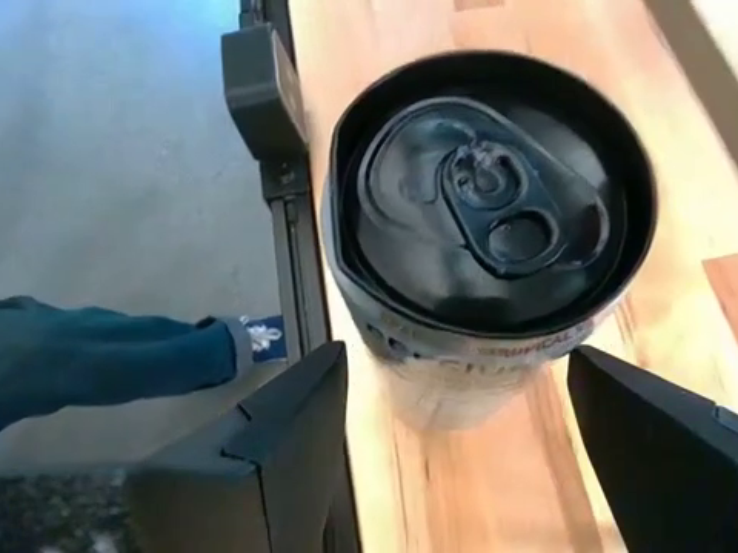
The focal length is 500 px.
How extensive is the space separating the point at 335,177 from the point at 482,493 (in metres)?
0.170

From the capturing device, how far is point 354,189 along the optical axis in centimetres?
8.3

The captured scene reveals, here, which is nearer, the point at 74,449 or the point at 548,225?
the point at 548,225

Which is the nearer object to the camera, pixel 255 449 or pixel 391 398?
pixel 255 449

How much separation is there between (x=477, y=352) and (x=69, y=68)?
1.808 meters

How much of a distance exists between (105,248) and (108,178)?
0.663 ft

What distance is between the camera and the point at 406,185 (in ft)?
0.267

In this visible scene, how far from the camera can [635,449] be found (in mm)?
76

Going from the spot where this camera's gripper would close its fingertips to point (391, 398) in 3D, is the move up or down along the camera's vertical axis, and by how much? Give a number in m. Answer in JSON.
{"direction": "down", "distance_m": 0.036}

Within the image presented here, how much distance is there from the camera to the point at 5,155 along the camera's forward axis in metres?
1.431

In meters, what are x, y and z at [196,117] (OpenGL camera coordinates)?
(-0.464, 0.433, -1.410)

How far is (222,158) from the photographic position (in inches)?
52.96

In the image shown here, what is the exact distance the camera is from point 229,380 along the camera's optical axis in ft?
3.483

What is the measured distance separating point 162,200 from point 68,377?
723 millimetres

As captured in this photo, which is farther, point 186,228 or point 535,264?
point 186,228

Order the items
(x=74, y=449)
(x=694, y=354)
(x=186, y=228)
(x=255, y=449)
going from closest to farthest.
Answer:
1. (x=255, y=449)
2. (x=694, y=354)
3. (x=74, y=449)
4. (x=186, y=228)

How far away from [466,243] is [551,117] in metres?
0.032

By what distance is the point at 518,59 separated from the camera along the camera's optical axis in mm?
89

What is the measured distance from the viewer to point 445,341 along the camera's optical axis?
0.072 metres

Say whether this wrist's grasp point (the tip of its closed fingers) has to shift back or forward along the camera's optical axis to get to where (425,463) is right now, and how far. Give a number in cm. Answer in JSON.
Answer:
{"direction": "forward", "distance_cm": 10.4}

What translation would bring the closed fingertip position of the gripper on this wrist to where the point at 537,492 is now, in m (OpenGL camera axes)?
(0.048, -0.072, -0.094)

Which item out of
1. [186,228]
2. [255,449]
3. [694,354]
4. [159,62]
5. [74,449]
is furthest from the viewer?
[159,62]

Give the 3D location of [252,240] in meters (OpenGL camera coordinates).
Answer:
(-0.275, 0.087, -1.242)

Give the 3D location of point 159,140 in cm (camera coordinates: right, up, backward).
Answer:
(-55.4, 36.3, -139.3)

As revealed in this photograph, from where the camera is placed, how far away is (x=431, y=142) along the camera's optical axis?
0.276 ft

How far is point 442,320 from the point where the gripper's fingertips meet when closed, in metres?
0.039

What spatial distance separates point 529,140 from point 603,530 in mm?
182
